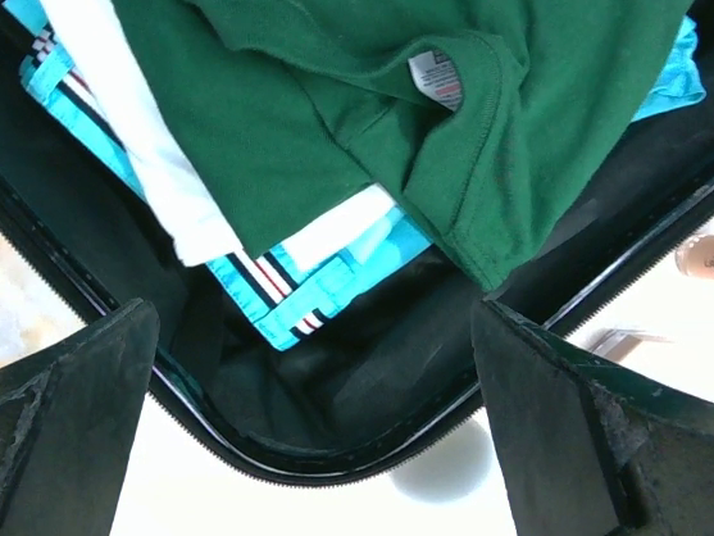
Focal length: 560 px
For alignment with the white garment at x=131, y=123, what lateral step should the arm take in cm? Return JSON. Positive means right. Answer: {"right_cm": -8.1}
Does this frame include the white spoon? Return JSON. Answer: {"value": false}
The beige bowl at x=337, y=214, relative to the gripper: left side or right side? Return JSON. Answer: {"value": null}
